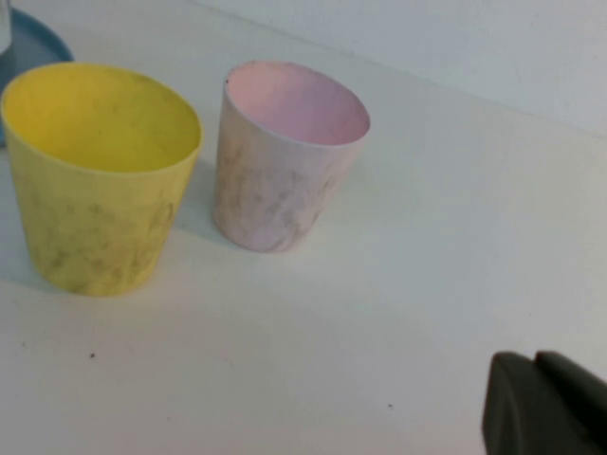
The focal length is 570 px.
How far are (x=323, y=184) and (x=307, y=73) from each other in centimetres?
7.5

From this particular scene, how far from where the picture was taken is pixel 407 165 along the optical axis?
529 millimetres

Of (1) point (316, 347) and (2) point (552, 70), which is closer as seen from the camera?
(1) point (316, 347)

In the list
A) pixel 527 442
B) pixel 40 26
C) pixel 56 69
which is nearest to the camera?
pixel 527 442

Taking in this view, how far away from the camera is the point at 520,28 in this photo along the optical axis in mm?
639

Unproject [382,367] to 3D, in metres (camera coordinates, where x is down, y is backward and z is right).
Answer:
(0.077, -0.348, 0.049)

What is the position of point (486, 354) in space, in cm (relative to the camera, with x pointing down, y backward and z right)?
(7.5, -38.2, 12.2)

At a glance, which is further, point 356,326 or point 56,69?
point 356,326

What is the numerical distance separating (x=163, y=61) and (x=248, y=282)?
278mm

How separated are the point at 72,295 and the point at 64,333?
0.083 ft

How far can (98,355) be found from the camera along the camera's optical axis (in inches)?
11.67

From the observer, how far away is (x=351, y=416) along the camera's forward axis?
0.32m

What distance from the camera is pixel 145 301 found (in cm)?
33.0

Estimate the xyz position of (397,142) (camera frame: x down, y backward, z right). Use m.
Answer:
(-0.094, -0.555, 0.093)

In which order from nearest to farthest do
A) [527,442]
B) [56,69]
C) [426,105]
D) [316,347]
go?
[527,442]
[56,69]
[316,347]
[426,105]

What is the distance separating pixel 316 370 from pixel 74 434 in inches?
5.16

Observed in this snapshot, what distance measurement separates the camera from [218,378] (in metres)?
0.31

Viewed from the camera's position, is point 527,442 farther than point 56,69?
No

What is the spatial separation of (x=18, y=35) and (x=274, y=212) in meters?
0.29

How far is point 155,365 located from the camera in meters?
0.30

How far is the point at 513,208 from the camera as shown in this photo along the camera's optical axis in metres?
0.53

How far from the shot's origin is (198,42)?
589mm

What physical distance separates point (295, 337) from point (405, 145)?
27.9cm
